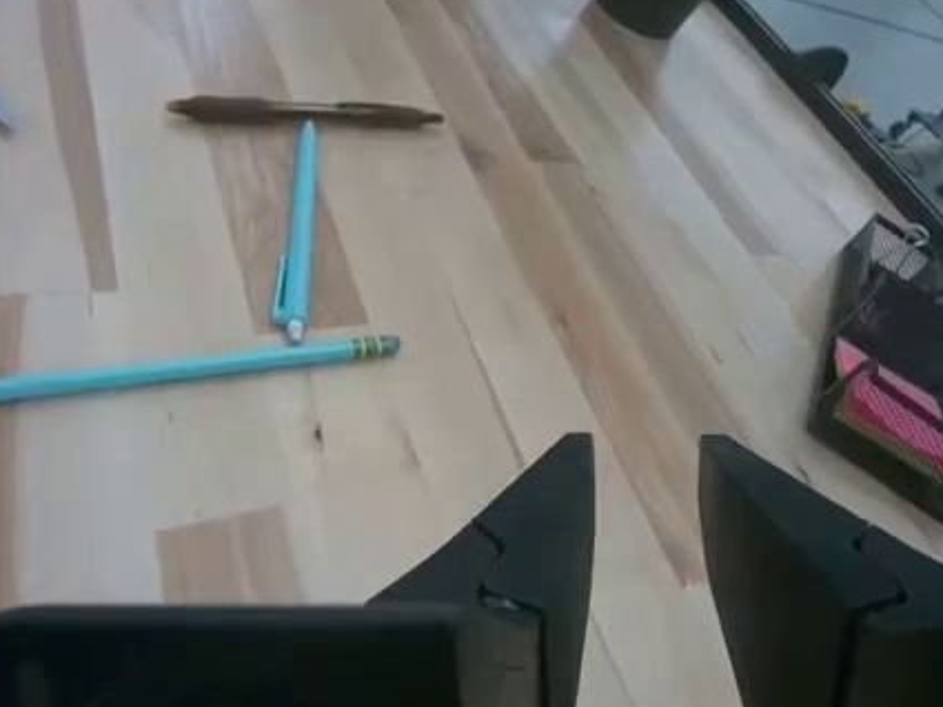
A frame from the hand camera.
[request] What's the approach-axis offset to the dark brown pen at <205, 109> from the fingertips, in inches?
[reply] The dark brown pen at <205, 109>: 10.3 in.
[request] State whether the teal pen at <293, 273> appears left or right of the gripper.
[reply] Going by the photo, left.
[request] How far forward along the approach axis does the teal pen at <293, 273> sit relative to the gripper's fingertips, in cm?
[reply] 19.5 cm ahead.
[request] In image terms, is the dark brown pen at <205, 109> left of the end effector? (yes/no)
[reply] yes
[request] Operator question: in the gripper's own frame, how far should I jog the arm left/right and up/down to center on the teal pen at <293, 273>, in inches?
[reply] Move the gripper 5.1 in left and 1.0 in down.
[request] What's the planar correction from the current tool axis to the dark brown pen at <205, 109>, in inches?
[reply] Shift 7.5 in left and 1.5 in up.
